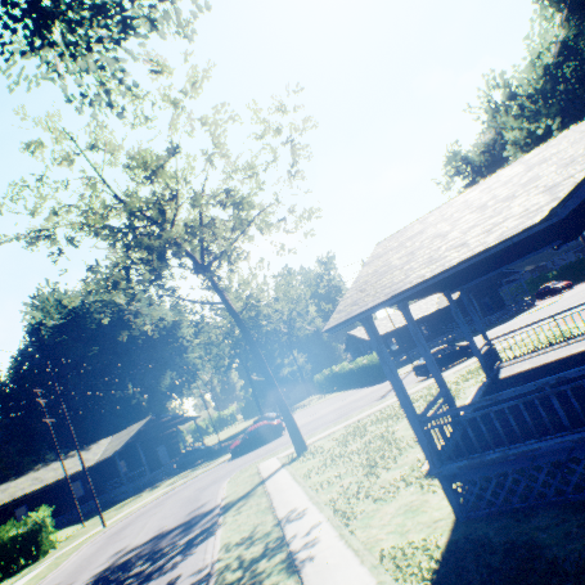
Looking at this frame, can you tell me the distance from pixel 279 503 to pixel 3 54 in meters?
18.3

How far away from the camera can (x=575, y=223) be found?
1033cm

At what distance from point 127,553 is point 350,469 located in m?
10.6

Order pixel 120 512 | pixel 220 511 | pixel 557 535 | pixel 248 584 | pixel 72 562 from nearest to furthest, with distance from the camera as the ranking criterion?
pixel 557 535 < pixel 248 584 < pixel 220 511 < pixel 72 562 < pixel 120 512

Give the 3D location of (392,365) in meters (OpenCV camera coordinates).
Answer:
(2.08, 1.53, 8.38)

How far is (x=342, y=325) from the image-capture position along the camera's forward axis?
8.27m

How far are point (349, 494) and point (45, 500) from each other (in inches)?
1584

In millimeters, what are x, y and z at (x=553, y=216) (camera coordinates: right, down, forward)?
(3962, -1133, 6205)

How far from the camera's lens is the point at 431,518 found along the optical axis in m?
8.34

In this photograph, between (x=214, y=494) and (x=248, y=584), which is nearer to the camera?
(x=248, y=584)

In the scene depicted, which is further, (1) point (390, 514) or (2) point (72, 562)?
(2) point (72, 562)

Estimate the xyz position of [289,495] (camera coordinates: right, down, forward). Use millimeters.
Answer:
(-80, 7373, 14515)

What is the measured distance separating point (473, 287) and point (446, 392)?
4460 cm

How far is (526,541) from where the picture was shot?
622cm

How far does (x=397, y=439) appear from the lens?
15.8 meters

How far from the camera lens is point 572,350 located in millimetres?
13028

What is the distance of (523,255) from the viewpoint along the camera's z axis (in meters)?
14.7

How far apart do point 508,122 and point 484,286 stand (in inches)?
1298

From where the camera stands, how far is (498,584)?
18.3ft

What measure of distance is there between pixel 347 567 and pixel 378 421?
46.3 ft

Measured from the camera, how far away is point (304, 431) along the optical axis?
99.8 ft

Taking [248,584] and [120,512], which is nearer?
[248,584]

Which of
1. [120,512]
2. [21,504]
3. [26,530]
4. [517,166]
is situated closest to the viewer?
[517,166]
